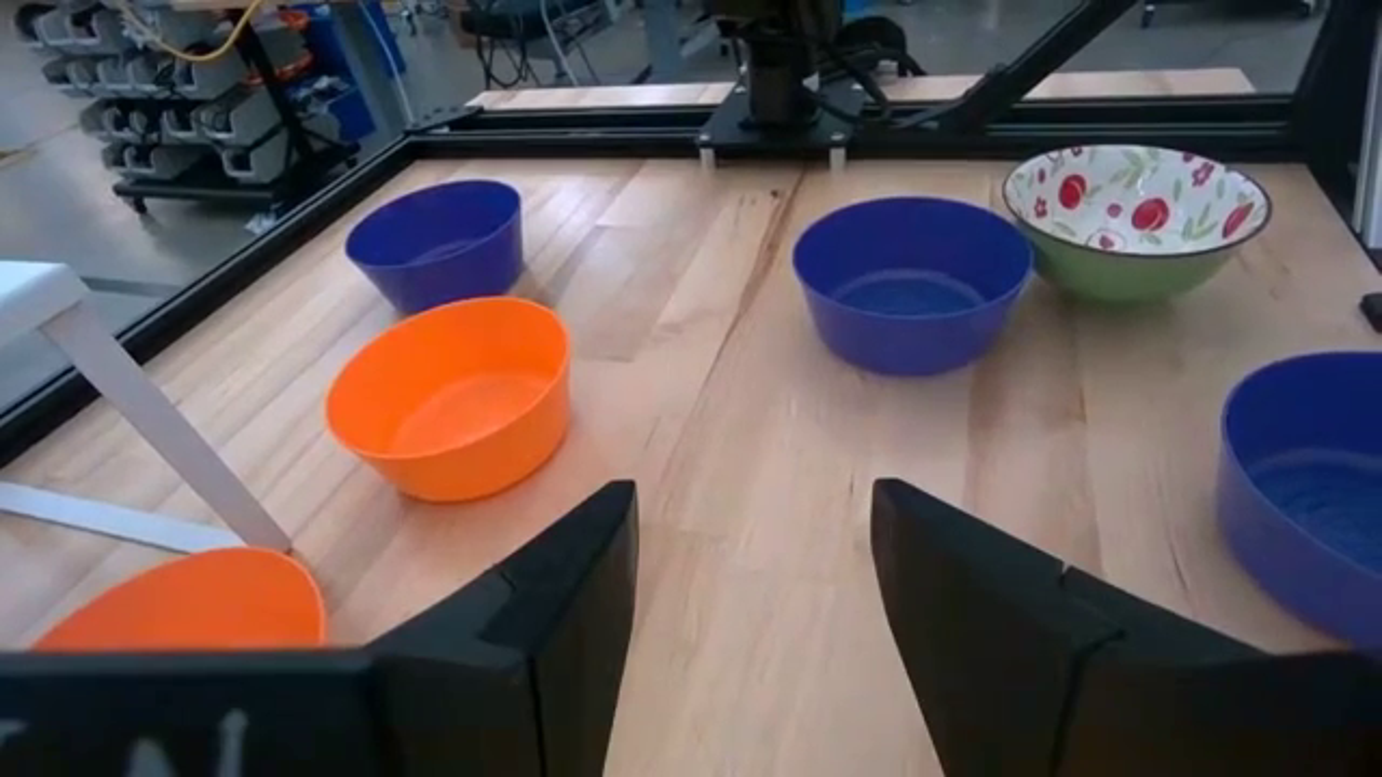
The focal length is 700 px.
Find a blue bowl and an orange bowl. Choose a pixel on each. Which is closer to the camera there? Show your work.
Blue bowl: at (914, 262), depth ≈ 42.4 cm
Orange bowl: at (223, 601), depth ≈ 27.7 cm
Compare the depths: 27.7 < 42.4
Closer to the camera: orange bowl
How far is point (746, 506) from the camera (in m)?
0.313
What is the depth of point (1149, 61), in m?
2.982
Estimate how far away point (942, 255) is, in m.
0.414
